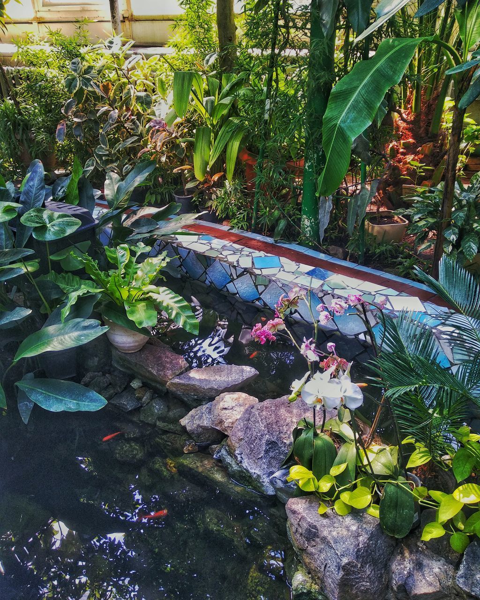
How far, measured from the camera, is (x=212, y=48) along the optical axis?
458 centimetres

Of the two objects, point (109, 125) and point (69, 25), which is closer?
point (109, 125)

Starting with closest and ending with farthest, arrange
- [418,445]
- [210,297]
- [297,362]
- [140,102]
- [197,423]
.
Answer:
1. [418,445]
2. [197,423]
3. [297,362]
4. [210,297]
5. [140,102]

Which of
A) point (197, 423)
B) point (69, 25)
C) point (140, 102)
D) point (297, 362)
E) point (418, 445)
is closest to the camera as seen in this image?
point (418, 445)

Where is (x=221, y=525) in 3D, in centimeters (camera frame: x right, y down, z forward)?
(-8, 94, 199)

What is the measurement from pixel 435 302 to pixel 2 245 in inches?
102

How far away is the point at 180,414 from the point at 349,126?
1.68m

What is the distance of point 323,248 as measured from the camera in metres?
3.77

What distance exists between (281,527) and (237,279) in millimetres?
1921

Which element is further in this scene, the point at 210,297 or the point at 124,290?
the point at 210,297

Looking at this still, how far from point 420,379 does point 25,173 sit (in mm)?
5398

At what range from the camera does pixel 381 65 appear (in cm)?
229

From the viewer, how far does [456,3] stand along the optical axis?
2832 mm

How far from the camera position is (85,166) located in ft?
16.4

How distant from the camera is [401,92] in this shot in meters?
4.15

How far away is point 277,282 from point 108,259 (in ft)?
3.73

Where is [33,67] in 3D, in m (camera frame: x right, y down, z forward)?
(-2.36, -2.67, 5.50)

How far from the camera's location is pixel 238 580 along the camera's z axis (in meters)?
1.77

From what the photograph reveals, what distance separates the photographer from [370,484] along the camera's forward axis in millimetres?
1793

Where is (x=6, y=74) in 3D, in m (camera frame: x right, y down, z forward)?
(-2.75, -2.66, 5.66)

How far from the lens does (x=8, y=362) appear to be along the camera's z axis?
2.95 m

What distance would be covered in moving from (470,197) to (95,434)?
265 cm

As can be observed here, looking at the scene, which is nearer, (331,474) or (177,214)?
(331,474)
